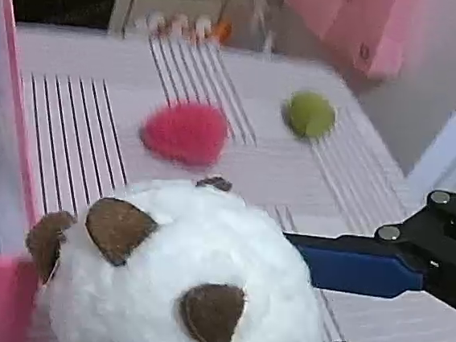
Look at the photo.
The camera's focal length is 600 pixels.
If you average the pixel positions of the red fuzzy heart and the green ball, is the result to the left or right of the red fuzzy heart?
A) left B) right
B
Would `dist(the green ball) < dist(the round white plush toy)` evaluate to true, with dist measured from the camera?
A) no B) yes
A
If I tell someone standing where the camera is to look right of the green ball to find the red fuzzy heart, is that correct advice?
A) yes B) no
B
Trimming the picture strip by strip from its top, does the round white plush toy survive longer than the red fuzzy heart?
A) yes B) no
A
